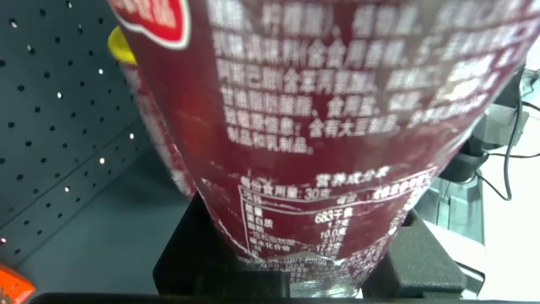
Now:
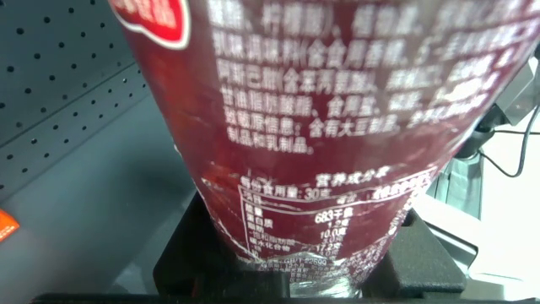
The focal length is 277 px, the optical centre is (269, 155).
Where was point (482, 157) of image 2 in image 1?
[480, 179]
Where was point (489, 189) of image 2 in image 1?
[490, 212]
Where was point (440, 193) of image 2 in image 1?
[442, 220]
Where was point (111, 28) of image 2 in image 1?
[119, 89]
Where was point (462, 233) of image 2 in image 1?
[467, 259]
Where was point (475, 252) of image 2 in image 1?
[482, 279]
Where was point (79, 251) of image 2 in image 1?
out of view
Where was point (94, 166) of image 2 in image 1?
[105, 218]
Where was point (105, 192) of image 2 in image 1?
[116, 243]
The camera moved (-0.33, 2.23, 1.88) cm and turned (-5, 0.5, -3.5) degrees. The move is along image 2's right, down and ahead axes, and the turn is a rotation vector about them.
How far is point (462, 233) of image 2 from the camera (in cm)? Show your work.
In image 1: (467, 259)
Lens distortion: small
Corrected for the turn = (467, 259) rotated by (5, -0.5, 3.5) degrees = (452, 243)
Disparity in x = 452 − 462 = -10 px
Pixels from centre = 452 − 269 = 183 px
Depth = (focal length × move right − pixels from centre × move ahead) / disparity = (277 × (-0.33) − 183 × 1.88) / (-10) = (-91.41 − 344.04) / (-10) = -435.45 / (-10) = 43.5 cm
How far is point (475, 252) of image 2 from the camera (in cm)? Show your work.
In image 1: (482, 279)
Lens distortion: small
Corrected for the turn = (482, 279) rotated by (5, -0.5, 3.5) degrees = (464, 262)
Disparity in x = 464 − 475 = -11 px
Pixels from centre = 464 − 269 = 195 px
Depth = (focal length × move right − pixels from centre × move ahead) / disparity = (277 × (-0.33) − 195 × 1.88) / (-11) = (-91.41 − 366.6) / (-11) = -458.01 / (-11) = 41.6 cm
